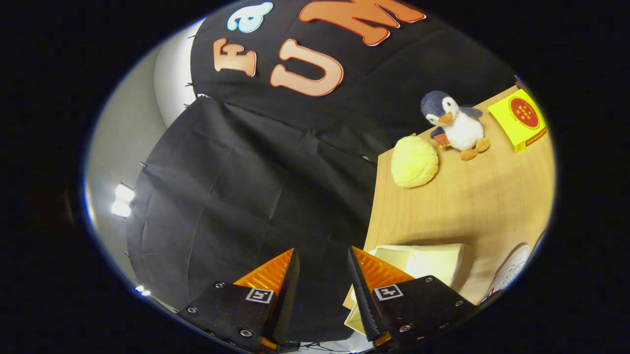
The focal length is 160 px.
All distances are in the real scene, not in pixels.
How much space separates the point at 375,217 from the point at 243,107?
1.035 metres

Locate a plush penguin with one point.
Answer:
[456, 123]

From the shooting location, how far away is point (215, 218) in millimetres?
682

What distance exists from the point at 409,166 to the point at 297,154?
2.100 ft

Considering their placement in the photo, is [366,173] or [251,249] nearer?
[251,249]

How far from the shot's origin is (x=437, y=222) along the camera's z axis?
1.106 ft

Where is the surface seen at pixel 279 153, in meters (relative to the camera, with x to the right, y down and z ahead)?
(-0.233, -0.195, 0.885)

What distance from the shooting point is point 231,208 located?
0.726 metres

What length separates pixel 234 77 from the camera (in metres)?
0.587

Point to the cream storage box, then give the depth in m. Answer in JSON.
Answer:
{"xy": [428, 262], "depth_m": 0.284}

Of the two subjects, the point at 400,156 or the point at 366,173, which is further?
the point at 366,173

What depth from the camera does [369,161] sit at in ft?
3.130

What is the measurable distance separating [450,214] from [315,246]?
0.682 metres

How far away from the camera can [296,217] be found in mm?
820

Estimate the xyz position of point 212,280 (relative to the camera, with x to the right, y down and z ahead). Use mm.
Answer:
(-568, 583, 549)

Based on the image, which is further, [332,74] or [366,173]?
[366,173]

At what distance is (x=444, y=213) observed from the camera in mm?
326

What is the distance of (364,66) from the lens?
40.7cm

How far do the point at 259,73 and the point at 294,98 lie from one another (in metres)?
0.242

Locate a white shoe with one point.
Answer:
(512, 270)

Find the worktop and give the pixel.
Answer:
(473, 206)
